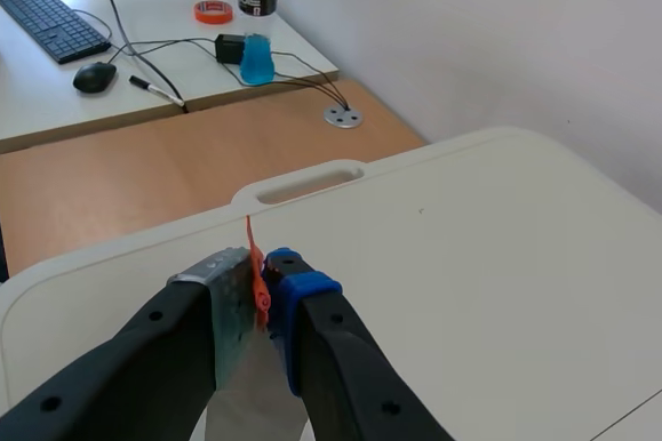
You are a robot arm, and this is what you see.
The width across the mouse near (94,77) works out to 0.069 m.
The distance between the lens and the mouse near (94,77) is 0.816 m.
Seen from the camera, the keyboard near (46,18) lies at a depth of 0.963 m.
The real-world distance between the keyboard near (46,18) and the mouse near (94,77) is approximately 0.296 m.
